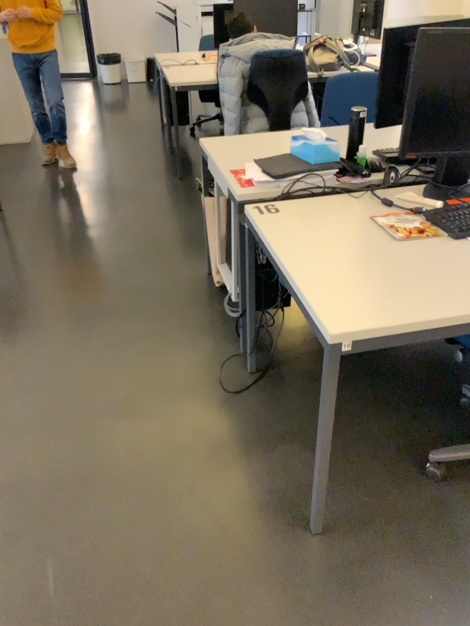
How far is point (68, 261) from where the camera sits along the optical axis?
3102mm

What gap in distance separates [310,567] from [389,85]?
1.78m

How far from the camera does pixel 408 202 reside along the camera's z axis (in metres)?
1.79

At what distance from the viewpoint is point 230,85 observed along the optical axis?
12.3ft

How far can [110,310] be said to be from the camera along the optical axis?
264cm

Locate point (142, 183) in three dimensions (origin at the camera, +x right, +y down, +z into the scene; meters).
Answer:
(-0.74, -0.99, 4.22)

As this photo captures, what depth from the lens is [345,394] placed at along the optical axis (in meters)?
2.08

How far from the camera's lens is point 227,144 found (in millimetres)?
2480

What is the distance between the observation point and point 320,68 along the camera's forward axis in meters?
4.09

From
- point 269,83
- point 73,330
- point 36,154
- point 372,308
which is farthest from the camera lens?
point 36,154

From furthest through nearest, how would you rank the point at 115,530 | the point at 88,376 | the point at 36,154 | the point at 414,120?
the point at 36,154 > the point at 88,376 > the point at 414,120 > the point at 115,530

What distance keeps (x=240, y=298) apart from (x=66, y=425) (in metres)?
0.82

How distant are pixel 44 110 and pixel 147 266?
221 cm

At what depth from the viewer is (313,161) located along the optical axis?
196 centimetres

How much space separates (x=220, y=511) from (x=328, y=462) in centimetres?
40

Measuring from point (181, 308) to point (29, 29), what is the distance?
116 inches

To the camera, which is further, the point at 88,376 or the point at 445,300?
the point at 88,376

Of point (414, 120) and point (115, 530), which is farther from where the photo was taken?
point (414, 120)

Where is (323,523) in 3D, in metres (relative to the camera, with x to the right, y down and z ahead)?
(0.26, 0.64, 1.55)

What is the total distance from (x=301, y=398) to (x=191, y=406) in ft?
1.41

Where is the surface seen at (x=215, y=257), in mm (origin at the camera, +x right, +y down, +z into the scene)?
(-91, -244, 2586)

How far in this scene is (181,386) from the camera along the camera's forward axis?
213 cm

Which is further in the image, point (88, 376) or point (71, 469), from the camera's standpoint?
point (88, 376)
